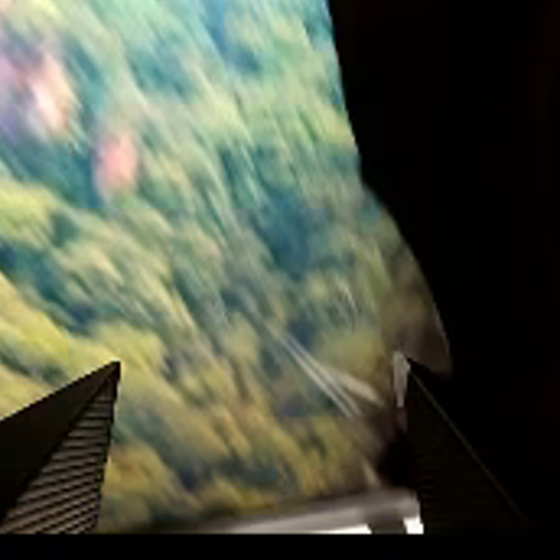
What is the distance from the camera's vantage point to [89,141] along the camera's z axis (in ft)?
1.282

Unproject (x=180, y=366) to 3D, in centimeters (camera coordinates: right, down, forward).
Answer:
(-5.3, 4.6, 41.8)

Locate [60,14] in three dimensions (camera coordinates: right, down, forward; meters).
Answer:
(-0.107, -0.130, 0.377)

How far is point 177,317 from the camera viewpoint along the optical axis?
41.3 cm

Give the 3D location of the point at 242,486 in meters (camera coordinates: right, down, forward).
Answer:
(-0.021, 0.116, 0.439)

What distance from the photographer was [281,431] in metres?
0.437

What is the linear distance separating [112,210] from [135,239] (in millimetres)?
19

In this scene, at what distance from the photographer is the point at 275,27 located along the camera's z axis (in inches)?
15.72

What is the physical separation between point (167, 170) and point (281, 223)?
0.213 feet

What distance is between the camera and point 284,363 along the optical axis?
1.407 ft

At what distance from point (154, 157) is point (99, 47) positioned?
0.198ft

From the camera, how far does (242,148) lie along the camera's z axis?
0.402 meters

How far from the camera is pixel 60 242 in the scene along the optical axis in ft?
1.301

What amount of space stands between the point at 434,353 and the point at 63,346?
205 mm

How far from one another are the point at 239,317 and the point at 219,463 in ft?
0.276

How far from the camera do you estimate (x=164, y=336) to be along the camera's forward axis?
1.357 ft

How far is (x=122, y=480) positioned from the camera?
422 mm

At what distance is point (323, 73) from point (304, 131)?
1.23 inches
